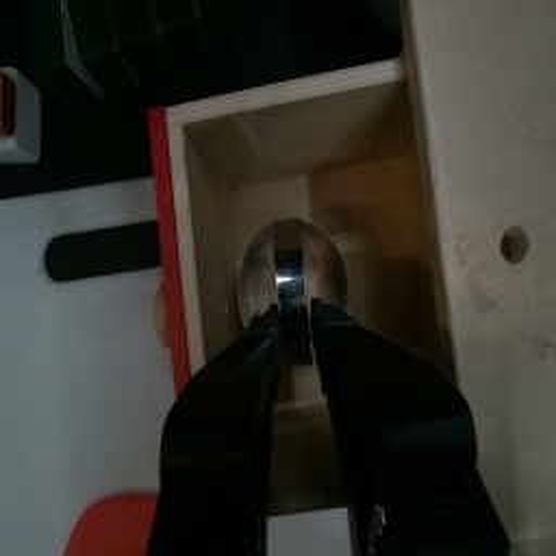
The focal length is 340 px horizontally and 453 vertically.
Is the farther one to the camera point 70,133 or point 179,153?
point 70,133

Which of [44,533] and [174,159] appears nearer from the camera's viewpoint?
[174,159]

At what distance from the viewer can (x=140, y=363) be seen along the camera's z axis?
21.2 centimetres

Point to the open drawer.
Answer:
(218,131)

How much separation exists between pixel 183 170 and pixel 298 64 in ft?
0.411

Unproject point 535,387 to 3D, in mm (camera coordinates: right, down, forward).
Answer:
(77, 24, 100)

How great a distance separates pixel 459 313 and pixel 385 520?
0.173 feet

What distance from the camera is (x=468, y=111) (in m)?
0.104

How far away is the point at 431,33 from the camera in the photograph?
0.106 m

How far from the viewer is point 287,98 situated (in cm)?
11.5

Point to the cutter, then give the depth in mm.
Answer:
[294, 266], 129 mm

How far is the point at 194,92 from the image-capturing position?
0.208 m

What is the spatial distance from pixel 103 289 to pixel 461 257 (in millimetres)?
200

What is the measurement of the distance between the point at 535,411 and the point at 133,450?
0.206 metres

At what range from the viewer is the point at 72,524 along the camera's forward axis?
20.9 centimetres

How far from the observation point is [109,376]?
212 mm

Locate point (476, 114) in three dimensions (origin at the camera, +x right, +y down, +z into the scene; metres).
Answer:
(0.062, -0.038, 0.104)

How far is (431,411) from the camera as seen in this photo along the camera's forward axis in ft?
0.236
